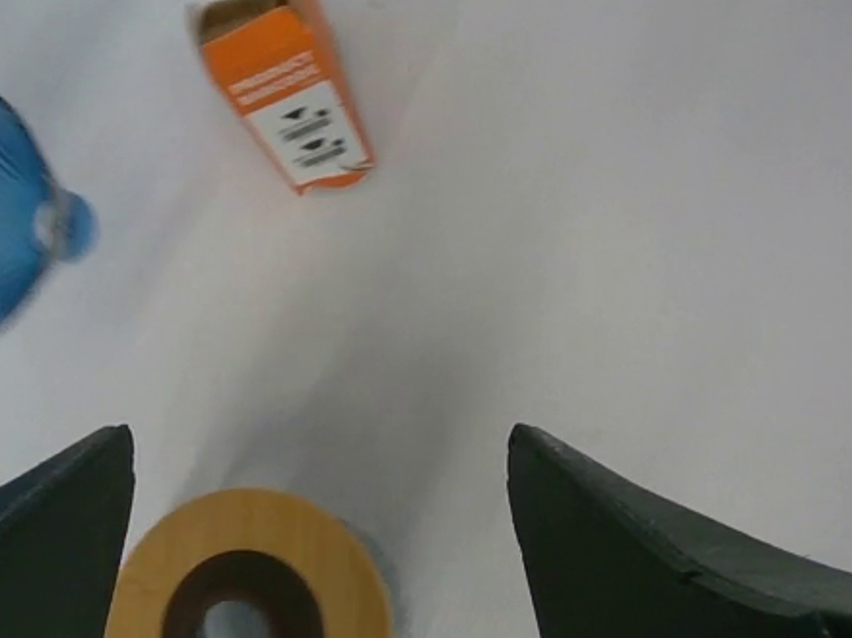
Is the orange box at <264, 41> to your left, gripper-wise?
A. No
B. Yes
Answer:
B. Yes
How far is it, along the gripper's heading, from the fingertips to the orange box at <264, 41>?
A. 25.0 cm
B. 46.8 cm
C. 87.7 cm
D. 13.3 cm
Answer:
A. 25.0 cm
